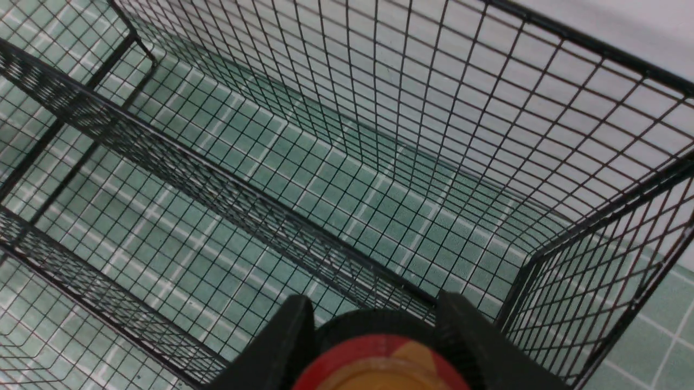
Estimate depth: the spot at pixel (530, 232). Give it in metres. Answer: The spot at pixel (530, 232) sits about 0.384 m away.
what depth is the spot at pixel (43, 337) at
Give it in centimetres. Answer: 39.0 cm.
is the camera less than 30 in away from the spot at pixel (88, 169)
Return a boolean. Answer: True
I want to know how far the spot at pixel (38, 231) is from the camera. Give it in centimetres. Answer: Somewhere near 38.9 cm.
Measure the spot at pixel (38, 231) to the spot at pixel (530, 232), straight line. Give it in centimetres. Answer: The distance is about 38.6 cm.
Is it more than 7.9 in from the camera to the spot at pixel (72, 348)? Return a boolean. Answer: True
